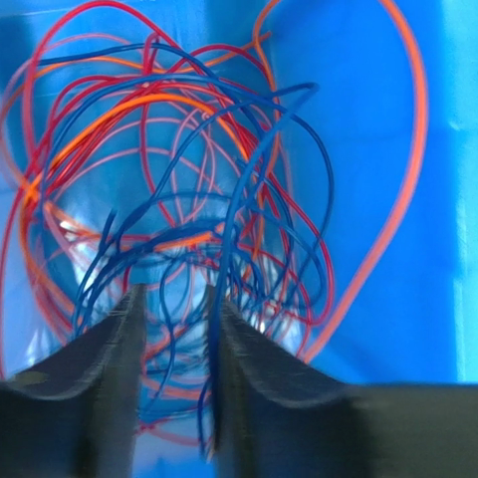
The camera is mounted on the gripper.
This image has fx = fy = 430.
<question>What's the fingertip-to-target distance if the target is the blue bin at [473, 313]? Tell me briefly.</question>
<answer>About 87 mm.</answer>
